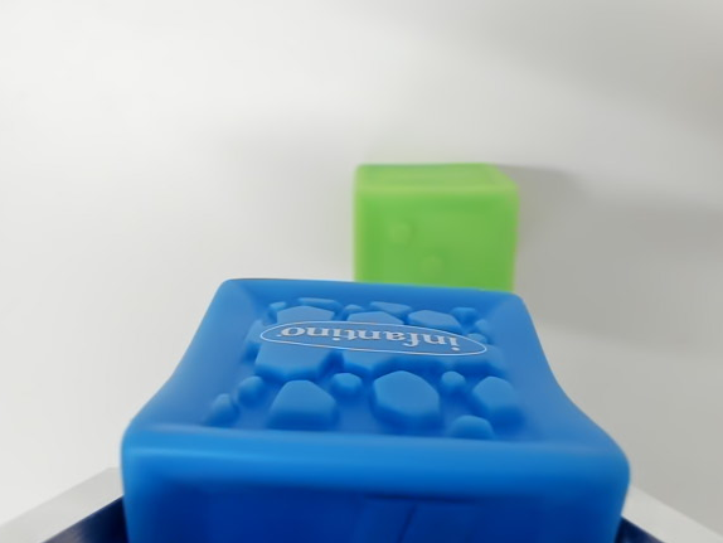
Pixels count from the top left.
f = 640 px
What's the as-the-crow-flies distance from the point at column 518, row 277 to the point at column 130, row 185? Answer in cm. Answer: Approximately 16.2 centimeters
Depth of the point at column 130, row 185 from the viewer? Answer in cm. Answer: Approximately 25.6 centimeters
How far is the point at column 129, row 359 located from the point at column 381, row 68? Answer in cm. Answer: Approximately 16.1 centimeters
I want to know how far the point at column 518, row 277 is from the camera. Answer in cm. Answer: Approximately 26.5 centimeters
